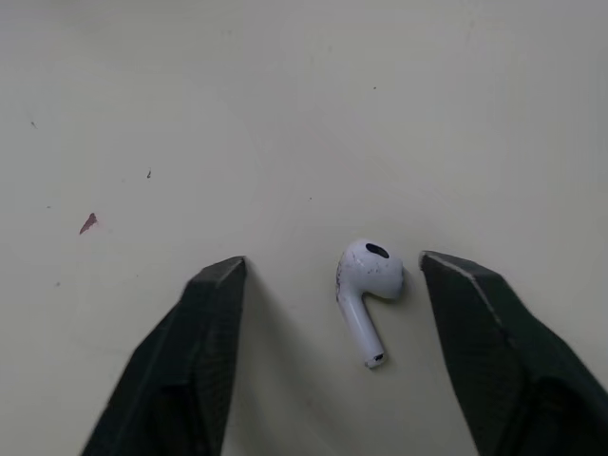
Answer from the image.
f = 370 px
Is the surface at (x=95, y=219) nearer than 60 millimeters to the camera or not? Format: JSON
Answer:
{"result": false}
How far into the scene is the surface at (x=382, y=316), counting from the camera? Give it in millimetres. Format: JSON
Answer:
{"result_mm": 100}
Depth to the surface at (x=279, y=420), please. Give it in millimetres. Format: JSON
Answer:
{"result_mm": 91}
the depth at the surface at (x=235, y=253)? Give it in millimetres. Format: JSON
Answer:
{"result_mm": 106}
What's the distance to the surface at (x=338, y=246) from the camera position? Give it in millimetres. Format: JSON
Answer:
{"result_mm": 106}
